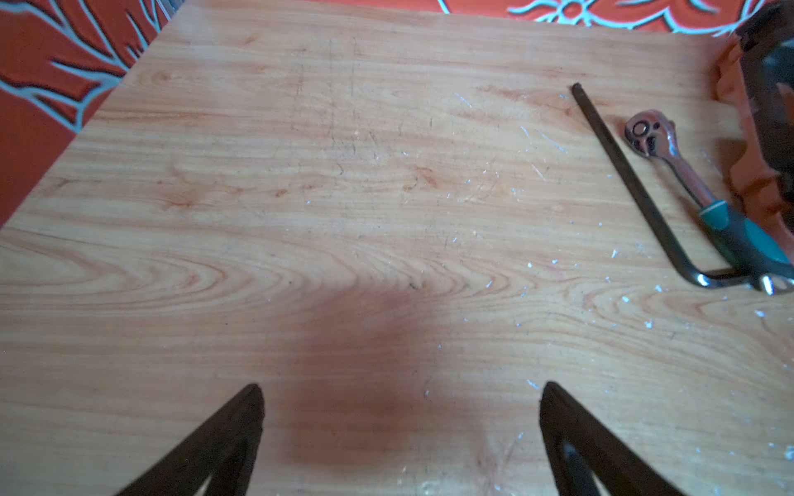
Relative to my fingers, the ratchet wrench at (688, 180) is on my right.
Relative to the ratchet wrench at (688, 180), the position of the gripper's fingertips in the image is lower.
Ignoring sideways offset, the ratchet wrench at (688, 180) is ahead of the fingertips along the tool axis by 15 cm.
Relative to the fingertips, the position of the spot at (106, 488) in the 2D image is lower.
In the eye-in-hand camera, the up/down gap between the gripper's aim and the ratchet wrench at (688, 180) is 3 cm up.
